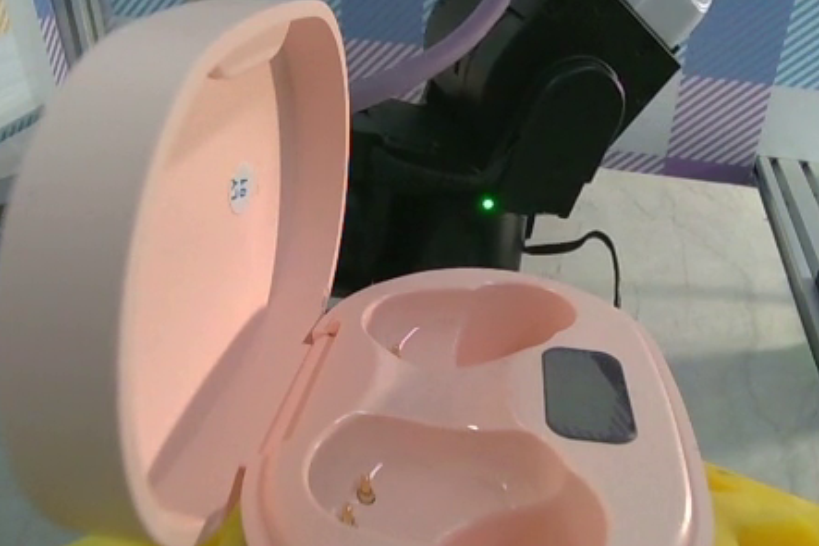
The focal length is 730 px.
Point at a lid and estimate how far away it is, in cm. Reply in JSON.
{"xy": [122, 426], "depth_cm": 5.9}
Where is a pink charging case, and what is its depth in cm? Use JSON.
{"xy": [455, 458], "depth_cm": 8.1}
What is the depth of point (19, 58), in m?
0.734
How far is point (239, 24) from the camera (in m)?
0.075
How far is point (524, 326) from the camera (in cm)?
10.8
